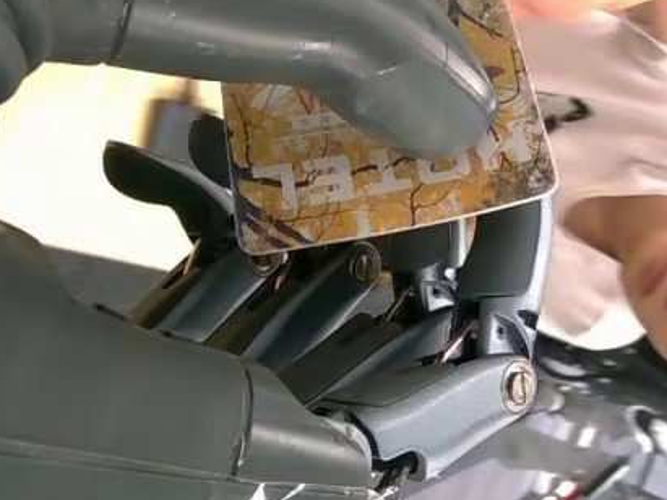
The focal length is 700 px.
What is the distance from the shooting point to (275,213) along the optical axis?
125 millimetres

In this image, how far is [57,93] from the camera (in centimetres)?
44.2

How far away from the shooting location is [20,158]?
17.25 inches

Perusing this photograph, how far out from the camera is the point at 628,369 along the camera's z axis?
189.4 centimetres

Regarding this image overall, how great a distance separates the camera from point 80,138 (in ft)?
1.533

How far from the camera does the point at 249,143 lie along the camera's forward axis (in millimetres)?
125

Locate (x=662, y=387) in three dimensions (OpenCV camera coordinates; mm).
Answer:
(909, 384, 1816)

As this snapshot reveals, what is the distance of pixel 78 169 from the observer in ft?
1.552

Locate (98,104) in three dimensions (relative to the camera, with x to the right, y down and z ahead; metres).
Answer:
(-0.143, -0.091, 0.469)

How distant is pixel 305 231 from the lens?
12.4 cm

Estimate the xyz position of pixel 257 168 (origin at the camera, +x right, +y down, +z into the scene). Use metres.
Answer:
(-0.012, -0.014, 0.125)

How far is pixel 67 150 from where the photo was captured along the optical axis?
1.514 feet
